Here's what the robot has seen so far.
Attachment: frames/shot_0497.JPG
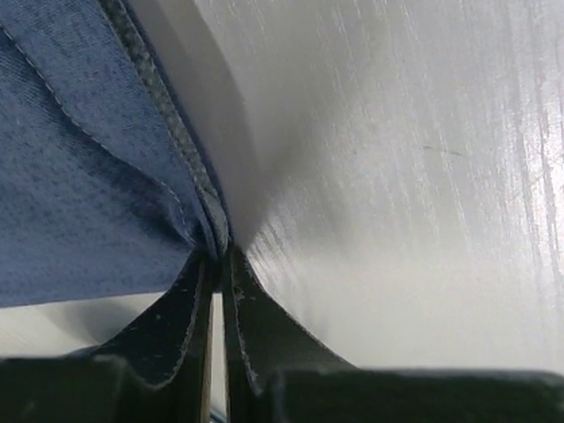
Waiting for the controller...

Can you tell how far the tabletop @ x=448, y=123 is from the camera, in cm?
10.3cm
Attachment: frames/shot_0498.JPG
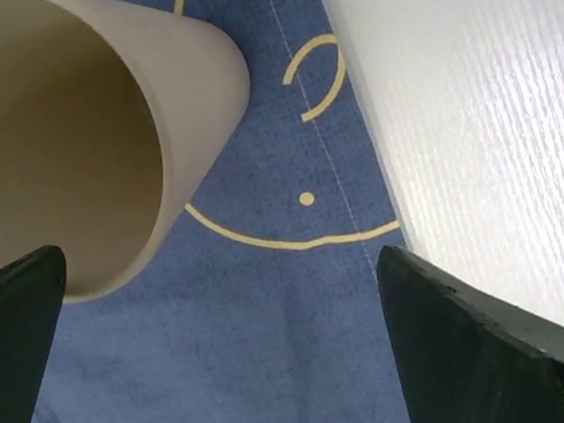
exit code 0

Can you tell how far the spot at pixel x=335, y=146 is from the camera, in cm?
24.1cm
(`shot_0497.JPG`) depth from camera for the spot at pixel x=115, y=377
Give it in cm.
3.3cm
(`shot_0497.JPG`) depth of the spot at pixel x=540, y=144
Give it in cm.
10.5cm
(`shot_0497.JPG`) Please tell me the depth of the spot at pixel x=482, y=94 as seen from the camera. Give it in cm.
9.7cm
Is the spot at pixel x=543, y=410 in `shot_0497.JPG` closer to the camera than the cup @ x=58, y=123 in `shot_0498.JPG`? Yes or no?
yes
